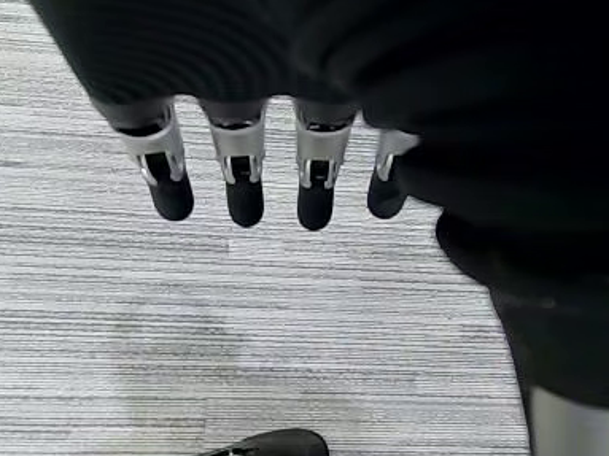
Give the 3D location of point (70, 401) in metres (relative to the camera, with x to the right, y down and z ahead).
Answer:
(-0.271, 0.202, 0.561)

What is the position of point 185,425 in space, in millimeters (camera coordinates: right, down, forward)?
(-139, 232, 562)

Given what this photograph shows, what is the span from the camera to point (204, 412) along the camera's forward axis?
571 millimetres

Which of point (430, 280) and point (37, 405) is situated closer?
point (37, 405)

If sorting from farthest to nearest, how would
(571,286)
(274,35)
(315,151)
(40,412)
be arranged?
(40,412)
(315,151)
(274,35)
(571,286)

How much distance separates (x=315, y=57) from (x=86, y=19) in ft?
0.096

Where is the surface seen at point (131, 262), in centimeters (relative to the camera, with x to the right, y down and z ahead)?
(-22.7, 4.7, 65.6)

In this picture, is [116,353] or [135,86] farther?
[116,353]

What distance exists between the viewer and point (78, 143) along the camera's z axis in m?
0.740

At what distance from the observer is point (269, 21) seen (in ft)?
0.224

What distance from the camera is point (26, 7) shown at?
34.20 inches

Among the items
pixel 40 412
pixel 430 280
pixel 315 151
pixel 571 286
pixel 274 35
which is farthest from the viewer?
pixel 430 280

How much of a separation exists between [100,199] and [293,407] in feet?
1.270

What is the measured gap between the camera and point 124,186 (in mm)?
712

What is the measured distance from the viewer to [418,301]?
26.46 inches

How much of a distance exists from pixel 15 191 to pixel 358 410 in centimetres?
54.4

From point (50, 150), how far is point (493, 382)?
690 mm

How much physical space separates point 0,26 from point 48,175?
1.015ft

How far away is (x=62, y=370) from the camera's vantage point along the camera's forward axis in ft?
1.896

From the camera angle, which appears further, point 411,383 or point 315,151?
point 411,383

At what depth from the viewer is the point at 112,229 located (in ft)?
2.221

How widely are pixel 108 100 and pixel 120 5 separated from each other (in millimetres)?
28

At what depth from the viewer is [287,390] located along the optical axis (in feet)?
1.950
